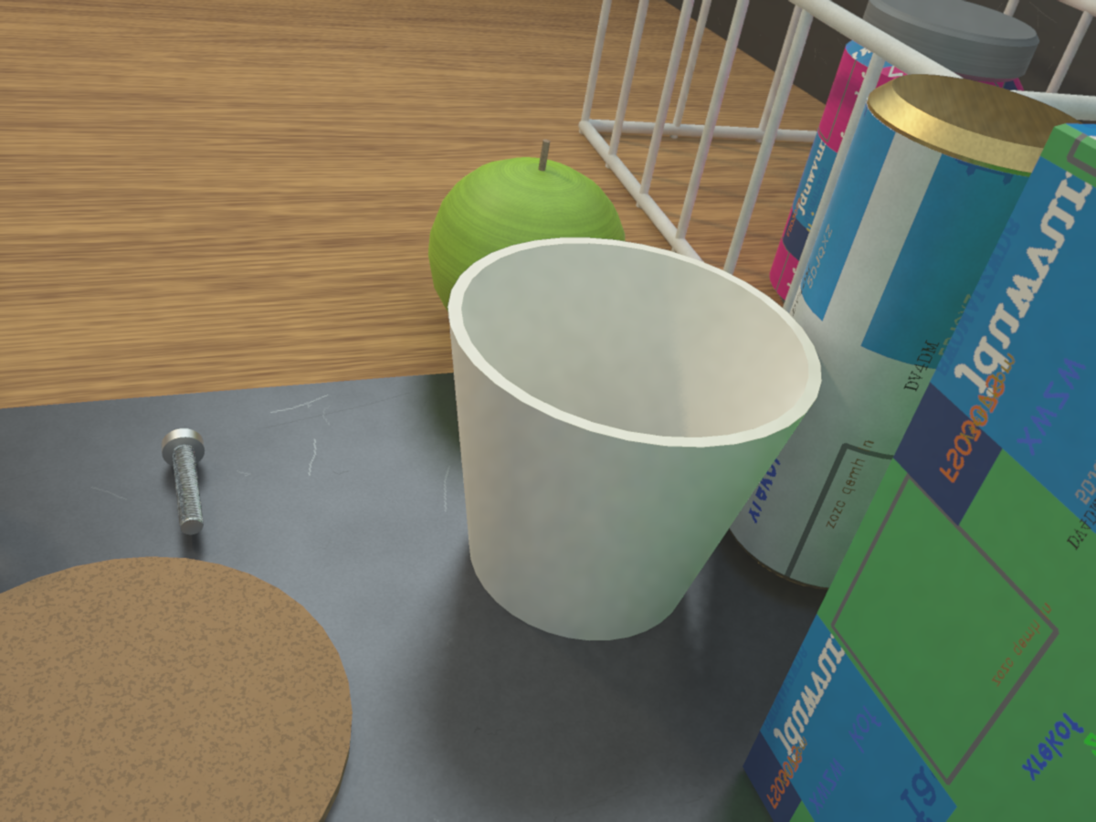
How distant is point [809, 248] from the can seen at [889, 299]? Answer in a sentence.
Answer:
It's about 122 millimeters.
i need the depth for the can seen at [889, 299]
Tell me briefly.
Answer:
220 millimeters, roughly.
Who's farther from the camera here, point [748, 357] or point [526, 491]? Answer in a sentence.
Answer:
Point [748, 357] is deeper.
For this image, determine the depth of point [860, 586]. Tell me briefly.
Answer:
Around 179 millimeters.
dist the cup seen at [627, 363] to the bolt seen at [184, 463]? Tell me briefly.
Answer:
Approximately 127 millimeters.
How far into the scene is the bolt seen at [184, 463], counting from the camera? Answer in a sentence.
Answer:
The depth is 264 millimeters.
